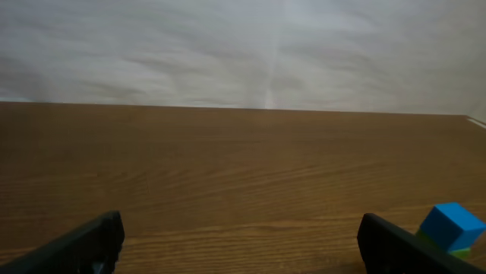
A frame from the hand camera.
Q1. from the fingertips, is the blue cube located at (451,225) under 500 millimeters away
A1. Yes.

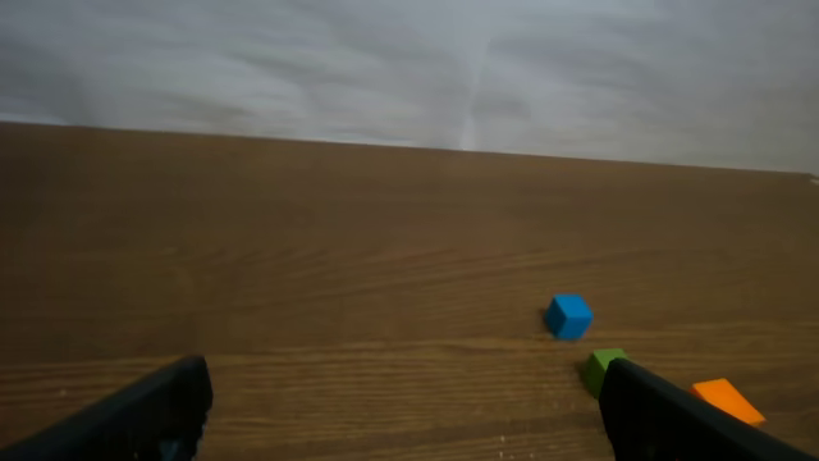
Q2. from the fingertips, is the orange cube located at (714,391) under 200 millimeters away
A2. No.

